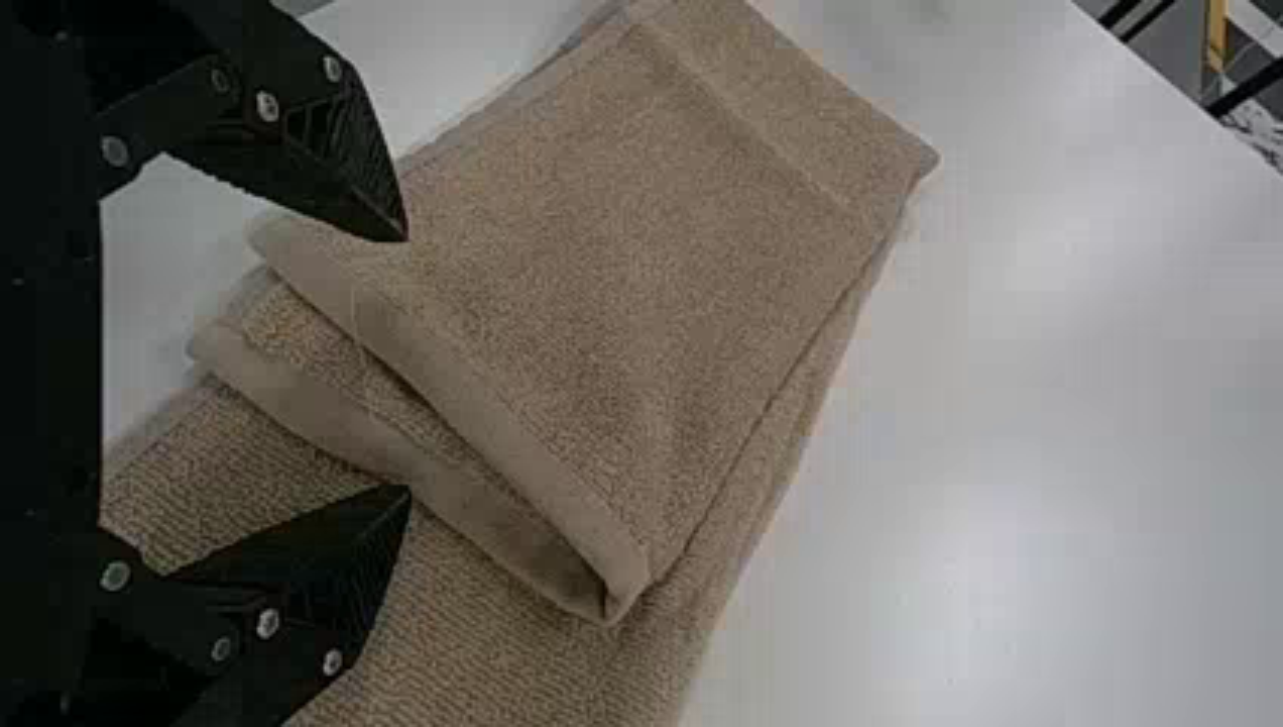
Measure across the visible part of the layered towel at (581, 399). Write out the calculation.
Actual size: about 19.6 cm
Opposite edges: (292, 218), (767, 515)
Size in the image = sqrt((767 - 292)^2 + (515 - 218)^2) = 560 px
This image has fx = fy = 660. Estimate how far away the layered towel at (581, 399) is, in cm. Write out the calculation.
Distance = focal length * actual size / size in the image = 660 * 19.6 / 560 = 23.1 cm
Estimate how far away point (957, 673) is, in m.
0.244
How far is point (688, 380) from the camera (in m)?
0.252
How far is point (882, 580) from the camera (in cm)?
24.9
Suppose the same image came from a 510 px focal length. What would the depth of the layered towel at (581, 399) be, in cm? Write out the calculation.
Distance = focal length * actual size / size in the image = 510 * 19.6 / 560 = 17.9 cm
